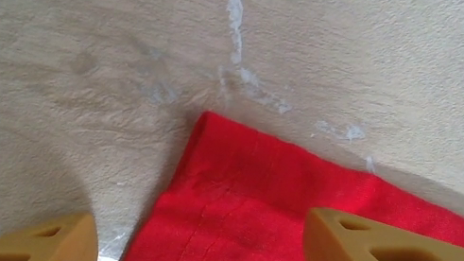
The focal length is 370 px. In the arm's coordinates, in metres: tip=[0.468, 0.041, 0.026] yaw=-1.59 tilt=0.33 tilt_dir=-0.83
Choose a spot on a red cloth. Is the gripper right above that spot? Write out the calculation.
Red cloth: pixel (214, 254)
Spot straight below the gripper: (193, 217)
Gap right in the picture ≈ 0.006 m
Gap up in the picture ≈ -0.013 m
Picture right, in the arm's axes = (cos(yaw), sin(yaw)) = (cos(-1.59), sin(-1.59)) = (-0.019, -1.000)
Picture up, in the arm's axes = (-sin(yaw), cos(yaw)) = (1.000, -0.019)
Move = gap right × picture right + gap up × picture up = 0.006 × (-0.019, -1.000) + (-0.013) × (1.000, -0.019) = (-0.013, -0.006) m
Goal = tip + move = (0.468, 0.041) + (-0.013, -0.006) = (0.455, 0.035) m
Length of the move = √((-0.013)² + (-0.006)²) = 0.014 m
Lined up (within 0.02 m)? 0.014 < 0.02, so yes
